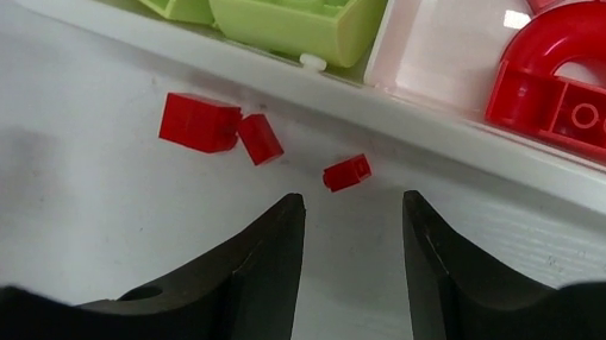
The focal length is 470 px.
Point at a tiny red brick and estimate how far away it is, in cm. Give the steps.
Position in the image: (256, 134)
Opposite edges: (247, 116), (270, 161)
Apparent size = sqrt((270 - 247)^2 + (161 - 116)^2) = 51 px
Actual size ≈ 1.6 cm
Depth = focal length * actual size / apparent size = 470 * 1.6 / 51 = 14.7 cm
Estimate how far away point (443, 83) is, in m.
0.15
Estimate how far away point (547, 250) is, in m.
0.15
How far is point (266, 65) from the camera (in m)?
0.10
